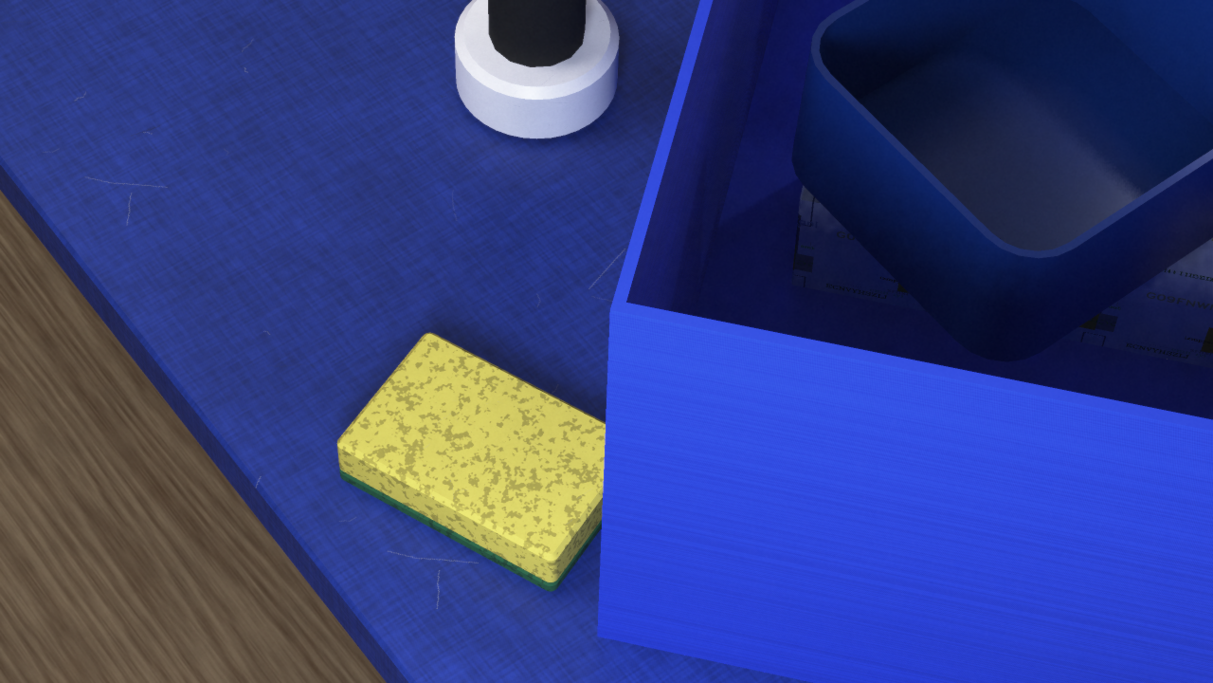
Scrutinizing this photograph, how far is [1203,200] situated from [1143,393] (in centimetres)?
11.8

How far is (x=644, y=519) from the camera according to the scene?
1071 millimetres

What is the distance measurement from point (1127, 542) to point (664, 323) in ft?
0.612

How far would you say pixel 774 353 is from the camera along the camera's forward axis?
0.969 metres

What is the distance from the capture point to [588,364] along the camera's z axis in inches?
48.33

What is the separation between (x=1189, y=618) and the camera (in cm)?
103.9

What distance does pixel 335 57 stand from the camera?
132.8 centimetres

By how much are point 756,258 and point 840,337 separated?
0.055 metres

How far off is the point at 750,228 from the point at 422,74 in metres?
0.175

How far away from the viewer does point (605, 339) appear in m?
1.236

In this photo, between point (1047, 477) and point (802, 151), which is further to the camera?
point (802, 151)

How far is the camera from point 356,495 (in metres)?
1.186

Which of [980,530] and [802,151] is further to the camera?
[802,151]

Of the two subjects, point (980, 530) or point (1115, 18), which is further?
point (1115, 18)

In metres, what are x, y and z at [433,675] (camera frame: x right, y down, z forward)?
(-0.069, 0.133, 1.136)

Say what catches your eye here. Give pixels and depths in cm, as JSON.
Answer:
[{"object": "sponge", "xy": [481, 460], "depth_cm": 116.5}]

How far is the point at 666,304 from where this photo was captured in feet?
3.649

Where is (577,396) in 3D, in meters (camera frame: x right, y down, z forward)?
(-0.012, 0.023, 1.218)
